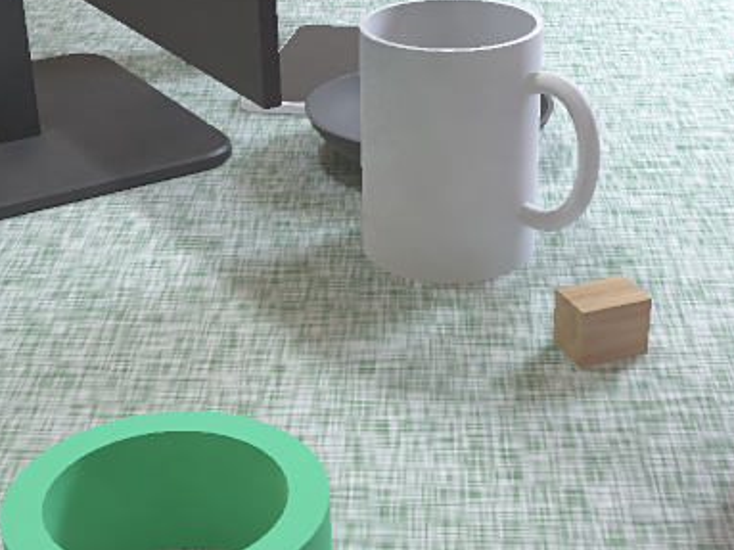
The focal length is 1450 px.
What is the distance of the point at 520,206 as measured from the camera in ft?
2.227

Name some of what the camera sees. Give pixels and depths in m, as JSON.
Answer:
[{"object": "mug", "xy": [460, 138], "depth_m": 0.649}, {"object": "block", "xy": [602, 320], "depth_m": 0.601}]

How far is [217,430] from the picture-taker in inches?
18.88

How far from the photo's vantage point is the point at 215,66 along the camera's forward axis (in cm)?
60.8

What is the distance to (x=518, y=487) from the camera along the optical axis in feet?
1.739

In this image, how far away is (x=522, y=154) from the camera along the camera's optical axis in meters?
0.667

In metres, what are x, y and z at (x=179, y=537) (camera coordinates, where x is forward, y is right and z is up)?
(0.499, -0.065, -0.091)

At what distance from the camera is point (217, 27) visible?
23.50 inches

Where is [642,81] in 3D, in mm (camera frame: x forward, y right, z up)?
(930, 175, 122)

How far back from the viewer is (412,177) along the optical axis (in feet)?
2.169

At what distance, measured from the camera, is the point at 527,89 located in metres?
0.651
